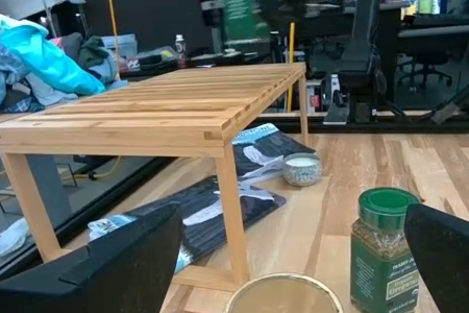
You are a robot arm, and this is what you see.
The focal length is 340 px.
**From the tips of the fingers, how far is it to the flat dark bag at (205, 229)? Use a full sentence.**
The flat dark bag at (205, 229) sits 31.9cm from the gripper's fingertips.

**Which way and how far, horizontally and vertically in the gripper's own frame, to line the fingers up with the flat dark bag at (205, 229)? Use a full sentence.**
The sideways and vertical offset from the gripper's axis to the flat dark bag at (205, 229) is 8.3cm left and 16.1cm down.

